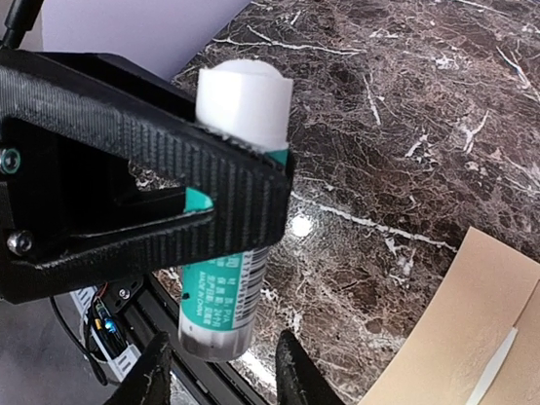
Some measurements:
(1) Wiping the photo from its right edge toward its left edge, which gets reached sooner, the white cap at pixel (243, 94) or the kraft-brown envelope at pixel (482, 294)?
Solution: The kraft-brown envelope
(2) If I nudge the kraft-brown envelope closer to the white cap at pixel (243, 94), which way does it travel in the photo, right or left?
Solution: Left
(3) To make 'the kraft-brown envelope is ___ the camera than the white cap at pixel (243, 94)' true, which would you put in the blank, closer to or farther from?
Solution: Farther from
